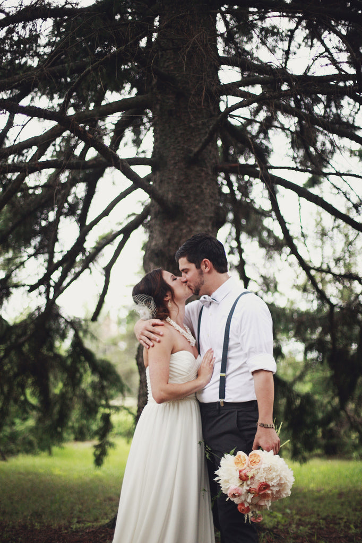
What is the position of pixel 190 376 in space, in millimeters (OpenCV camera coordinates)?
(57, 642, 2705)

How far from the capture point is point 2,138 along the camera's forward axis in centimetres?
292

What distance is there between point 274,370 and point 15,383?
12.2 ft

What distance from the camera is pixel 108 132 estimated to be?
306 centimetres

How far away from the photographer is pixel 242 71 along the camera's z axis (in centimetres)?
351

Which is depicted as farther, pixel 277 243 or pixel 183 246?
pixel 277 243

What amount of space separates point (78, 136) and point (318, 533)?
4.21m

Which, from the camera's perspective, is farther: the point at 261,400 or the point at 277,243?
the point at 277,243

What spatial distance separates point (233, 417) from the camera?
2436 mm

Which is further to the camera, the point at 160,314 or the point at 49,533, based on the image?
the point at 49,533

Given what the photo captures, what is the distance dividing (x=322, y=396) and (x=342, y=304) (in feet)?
15.4

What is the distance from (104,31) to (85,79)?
493mm

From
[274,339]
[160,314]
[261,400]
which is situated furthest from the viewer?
[274,339]

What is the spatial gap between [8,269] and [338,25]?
14.1ft

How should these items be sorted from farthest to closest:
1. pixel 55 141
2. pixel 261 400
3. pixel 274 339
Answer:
pixel 274 339, pixel 55 141, pixel 261 400

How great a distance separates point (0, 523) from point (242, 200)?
4.50 metres

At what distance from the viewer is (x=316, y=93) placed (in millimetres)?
2834

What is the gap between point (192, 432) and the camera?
2629 mm

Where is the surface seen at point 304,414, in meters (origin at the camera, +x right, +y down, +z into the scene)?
(1.37, 1.58, 4.88)

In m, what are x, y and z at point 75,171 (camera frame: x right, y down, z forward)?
(-1.00, -0.95, 4.16)

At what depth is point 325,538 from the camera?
4121 mm

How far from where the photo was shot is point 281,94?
107 inches

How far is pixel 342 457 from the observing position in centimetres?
948
